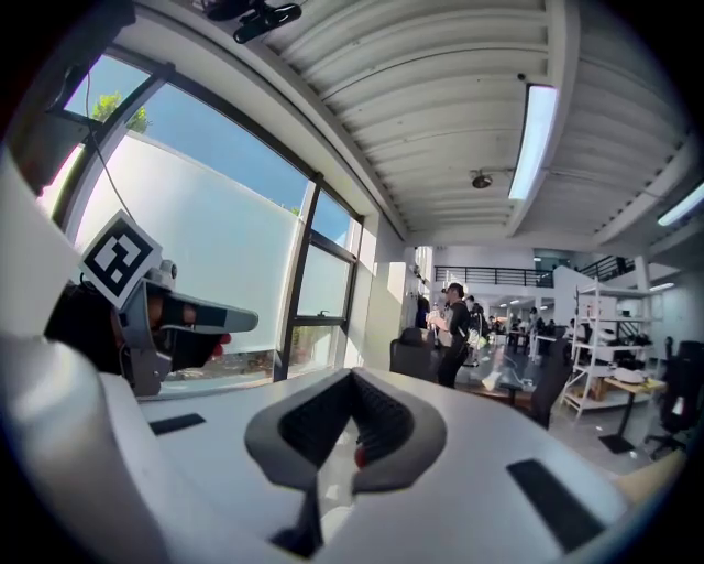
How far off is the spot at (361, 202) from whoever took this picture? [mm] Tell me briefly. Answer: The camera sees the spot at (361, 202) at a depth of 1966 mm.
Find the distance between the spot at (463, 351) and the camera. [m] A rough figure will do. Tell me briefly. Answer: The spot at (463, 351) has a depth from the camera of 1.54 m.
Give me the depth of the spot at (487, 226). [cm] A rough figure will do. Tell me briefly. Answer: From where the picture was taken, the spot at (487, 226) is about 224 cm away.
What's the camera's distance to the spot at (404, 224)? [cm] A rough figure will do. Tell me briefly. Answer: In this image, the depth of the spot at (404, 224) is roughly 281 cm.
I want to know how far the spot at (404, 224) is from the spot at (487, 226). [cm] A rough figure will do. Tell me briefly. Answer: The spot at (404, 224) and the spot at (487, 226) sit about 146 cm from each other.
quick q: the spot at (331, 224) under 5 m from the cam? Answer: Yes.
